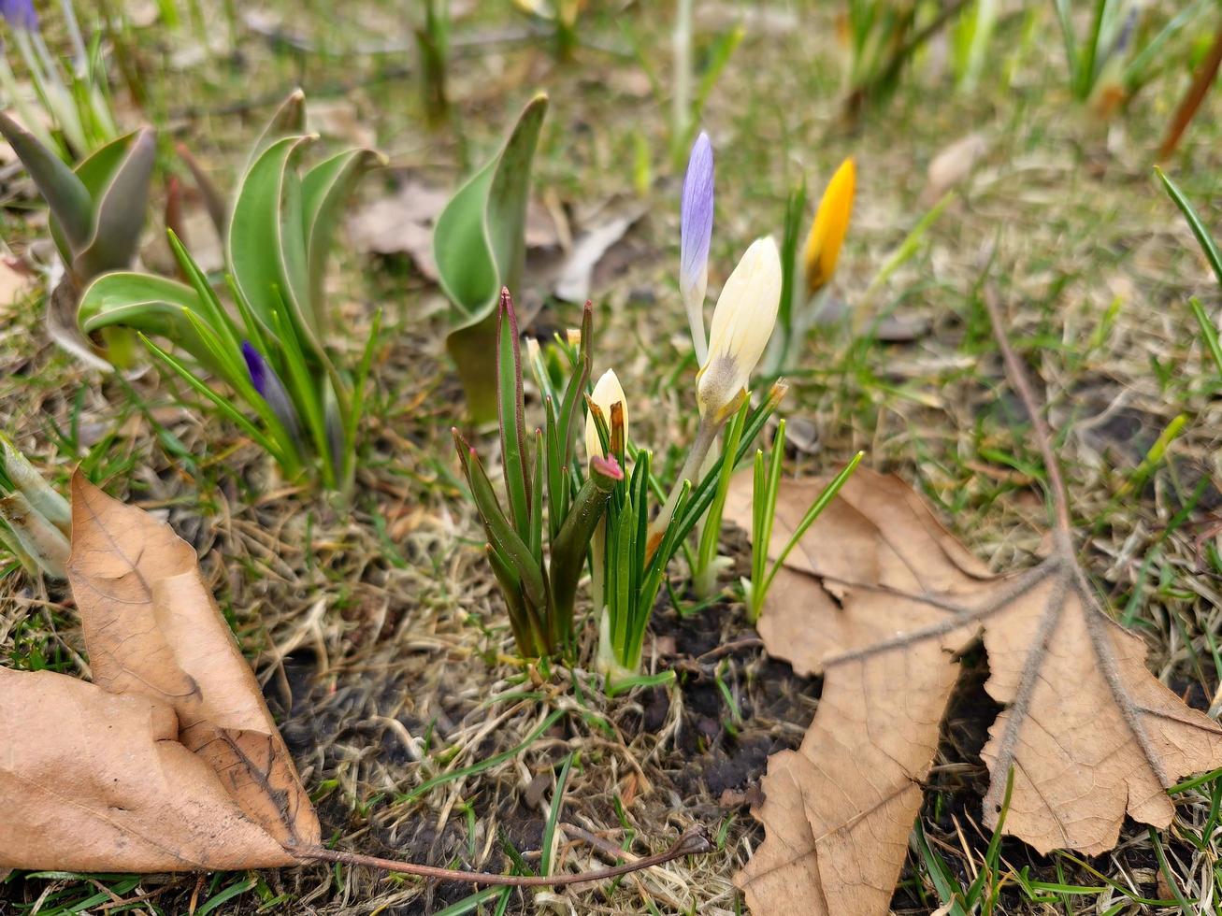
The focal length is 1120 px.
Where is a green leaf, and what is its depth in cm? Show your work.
Position in the image: (486, 251)
Opposite edges: (472, 415), (530, 100)
Span in pixels = √((530 - 472)² + (415 - 100)²) = 320 px
True span ≈ 9.0 cm
Distance = focal length × true span / span in pixels = 1120 × 9.0 / 320 = 31.5 cm
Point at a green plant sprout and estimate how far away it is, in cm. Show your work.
Position in the image: (700, 468)
Opposite edges: (609, 688), (755, 241)
Span in pixels = √((755 - 609)² + (688 - 241)²) = 470 px
True span ≈ 10.5 cm
Distance = focal length × true span / span in pixels = 1120 × 10.5 / 470 = 25.0 cm
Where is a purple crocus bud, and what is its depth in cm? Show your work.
Position in the image: (697, 238)
Opposite edges: (697, 358), (701, 131)
Span in pixels = √((701 - 697)² + (358 - 131)²) = 227 px
True span ≈ 4.8 cm
Distance = focal length × true span / span in pixels = 1120 × 4.8 / 227 = 23.7 cm
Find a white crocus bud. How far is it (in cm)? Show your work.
Position in the image: (740, 329)
Opposite edges: (711, 417), (770, 238)
Span in pixels = √((770 - 711)² + (417 - 238)²) = 188 px
True span ≈ 3.9 cm
Distance = focal length × true span / span in pixels = 1120 × 3.9 / 188 = 23.2 cm
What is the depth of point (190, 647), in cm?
25.9
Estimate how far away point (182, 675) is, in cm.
25.6
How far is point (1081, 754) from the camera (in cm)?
25.7
